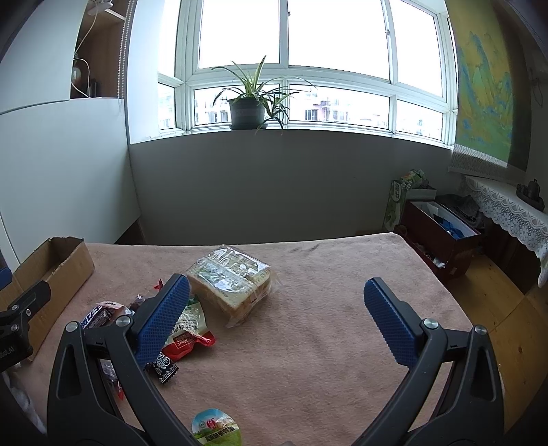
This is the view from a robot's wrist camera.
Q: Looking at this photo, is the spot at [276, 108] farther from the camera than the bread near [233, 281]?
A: Yes.
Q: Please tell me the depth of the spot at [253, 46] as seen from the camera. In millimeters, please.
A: 1135mm.
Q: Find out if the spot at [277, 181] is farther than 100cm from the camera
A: No.
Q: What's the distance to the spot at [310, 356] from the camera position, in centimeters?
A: 18.8cm.
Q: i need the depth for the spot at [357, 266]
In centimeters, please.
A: 32.4cm.
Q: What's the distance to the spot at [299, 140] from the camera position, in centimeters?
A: 73.2cm.
